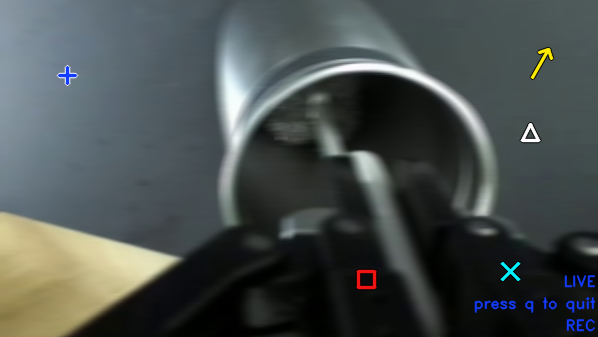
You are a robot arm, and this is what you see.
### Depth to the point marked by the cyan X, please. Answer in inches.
4.3

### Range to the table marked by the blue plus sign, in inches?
16.2

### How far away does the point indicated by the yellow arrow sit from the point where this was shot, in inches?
17.0

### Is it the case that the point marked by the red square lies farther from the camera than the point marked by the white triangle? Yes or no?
No

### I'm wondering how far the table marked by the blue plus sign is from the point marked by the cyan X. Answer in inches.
14.2

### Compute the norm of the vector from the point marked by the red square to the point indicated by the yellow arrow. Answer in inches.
14.7

